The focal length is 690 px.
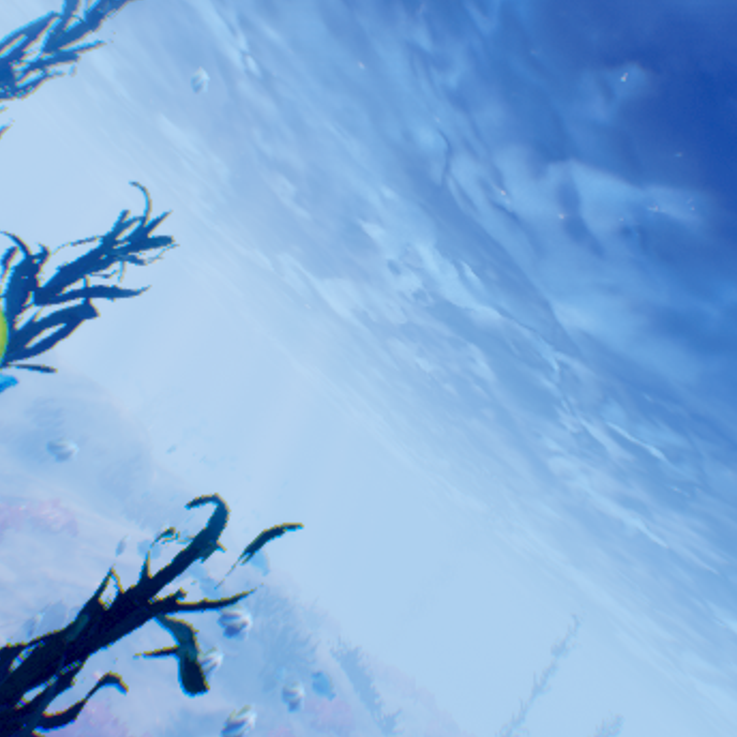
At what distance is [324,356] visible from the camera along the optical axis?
163 ft

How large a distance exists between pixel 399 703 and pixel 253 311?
117 feet

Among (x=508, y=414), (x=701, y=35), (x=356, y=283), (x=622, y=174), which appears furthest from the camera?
(x=356, y=283)

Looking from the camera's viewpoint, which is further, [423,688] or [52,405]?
[423,688]

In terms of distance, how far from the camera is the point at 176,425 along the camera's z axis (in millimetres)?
82029

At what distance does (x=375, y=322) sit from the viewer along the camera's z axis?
1178 inches

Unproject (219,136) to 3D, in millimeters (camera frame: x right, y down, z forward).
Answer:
(-5544, -8906, 25541)

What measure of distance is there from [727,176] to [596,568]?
1200 inches

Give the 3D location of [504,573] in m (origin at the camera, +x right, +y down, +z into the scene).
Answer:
(14.32, 20.42, 72.68)

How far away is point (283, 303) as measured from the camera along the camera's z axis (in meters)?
44.8

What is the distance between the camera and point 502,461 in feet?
107

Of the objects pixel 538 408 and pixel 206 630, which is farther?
pixel 538 408

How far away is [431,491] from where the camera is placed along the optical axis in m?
65.1

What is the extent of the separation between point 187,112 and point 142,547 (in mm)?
17366

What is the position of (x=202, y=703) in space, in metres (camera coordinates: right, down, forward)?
(-3.77, 7.68, 17.70)

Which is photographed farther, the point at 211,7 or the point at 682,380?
the point at 211,7

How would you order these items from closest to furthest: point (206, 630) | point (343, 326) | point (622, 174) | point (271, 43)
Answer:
1. point (622, 174)
2. point (271, 43)
3. point (206, 630)
4. point (343, 326)

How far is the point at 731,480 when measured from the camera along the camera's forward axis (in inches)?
618

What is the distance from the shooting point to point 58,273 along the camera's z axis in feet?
18.6

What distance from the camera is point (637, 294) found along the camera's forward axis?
12.4 m

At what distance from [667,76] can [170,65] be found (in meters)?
19.9

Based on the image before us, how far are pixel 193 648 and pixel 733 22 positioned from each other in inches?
304

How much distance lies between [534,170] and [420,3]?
3456 millimetres
